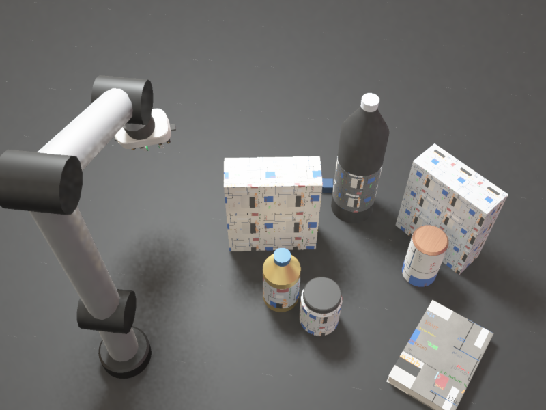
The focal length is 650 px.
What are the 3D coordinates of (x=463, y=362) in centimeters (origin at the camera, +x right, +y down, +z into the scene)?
(33.3, 27.6, 113.9)

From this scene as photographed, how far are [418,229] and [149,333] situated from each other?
1.736ft

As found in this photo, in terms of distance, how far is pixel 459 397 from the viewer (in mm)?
1101

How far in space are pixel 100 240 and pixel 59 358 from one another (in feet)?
0.840

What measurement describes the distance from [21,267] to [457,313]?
0.842 metres

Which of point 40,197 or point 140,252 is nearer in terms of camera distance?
point 40,197

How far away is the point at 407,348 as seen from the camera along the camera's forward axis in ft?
3.786

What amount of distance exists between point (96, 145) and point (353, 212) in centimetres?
63.5

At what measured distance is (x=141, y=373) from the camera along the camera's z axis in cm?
115.0

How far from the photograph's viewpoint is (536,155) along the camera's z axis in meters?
1.460

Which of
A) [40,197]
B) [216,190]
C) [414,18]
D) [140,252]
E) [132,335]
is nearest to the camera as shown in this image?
[40,197]

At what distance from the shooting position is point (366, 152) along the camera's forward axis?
116.7 cm

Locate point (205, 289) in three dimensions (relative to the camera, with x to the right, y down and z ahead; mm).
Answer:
(-130, 162, 1252)

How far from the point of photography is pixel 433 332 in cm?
117.2

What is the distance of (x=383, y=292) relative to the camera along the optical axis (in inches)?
49.24

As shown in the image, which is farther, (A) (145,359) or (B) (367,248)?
(B) (367,248)

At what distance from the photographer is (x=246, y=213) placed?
1.201 meters
